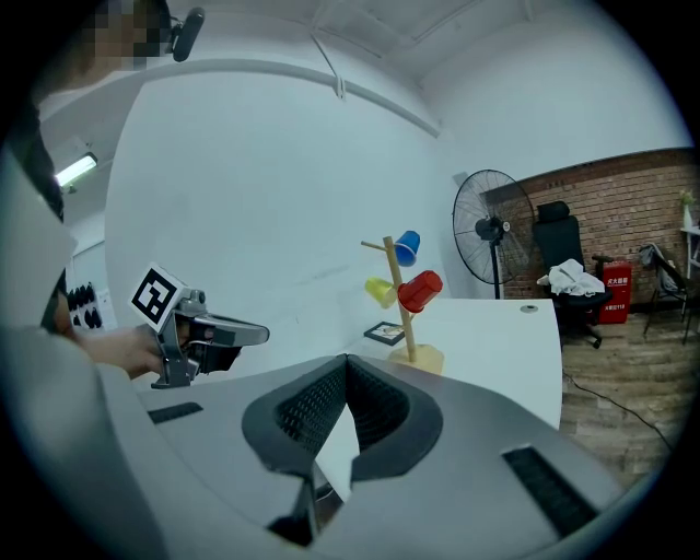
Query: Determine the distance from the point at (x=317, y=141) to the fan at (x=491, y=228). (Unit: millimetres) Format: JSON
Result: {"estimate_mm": 1160}
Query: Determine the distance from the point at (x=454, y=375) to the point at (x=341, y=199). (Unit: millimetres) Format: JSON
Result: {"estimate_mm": 687}
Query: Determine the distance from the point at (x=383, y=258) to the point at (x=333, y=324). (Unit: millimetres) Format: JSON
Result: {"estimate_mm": 362}
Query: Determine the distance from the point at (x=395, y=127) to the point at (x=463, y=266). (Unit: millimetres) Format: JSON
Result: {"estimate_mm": 1209}
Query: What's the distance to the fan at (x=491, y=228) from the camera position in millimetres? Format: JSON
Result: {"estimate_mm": 886}
